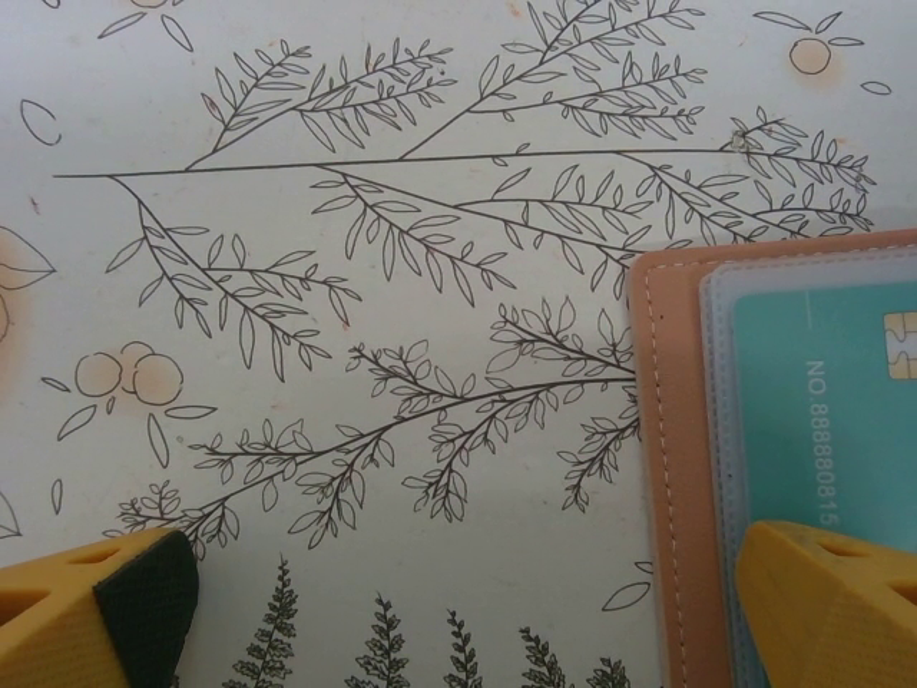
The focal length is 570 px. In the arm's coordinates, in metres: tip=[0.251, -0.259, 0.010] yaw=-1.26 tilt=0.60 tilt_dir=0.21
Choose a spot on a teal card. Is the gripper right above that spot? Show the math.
Teal card: pixel (846, 402)
Spot straight below the gripper: (461, 548)
Gap right in the image ~ 0.065 m
Gap up in the image ~ 0.024 m
Image right, in the arm's axes = (cos(yaw), sin(yaw)) = (cos(-1.26), sin(-1.26)) = (0.306, -0.952)
Image up, in the arm's axes = (-sin(yaw), cos(yaw)) = (0.952, 0.306)
Move = gap right * image right + gap up * image up = 0.065 * (0.306, -0.952) + 0.024 * (0.952, 0.306) = (0.043, -0.055) m
Target = tip + move = (0.251, -0.259) + (0.043, -0.055) = (0.294, -0.314) m
Length of the move = sqrt(0.043**2 + (-0.055)**2) = 0.070 m
Lined up (within 0.02 m)? 0.070 >= 0.02, so no
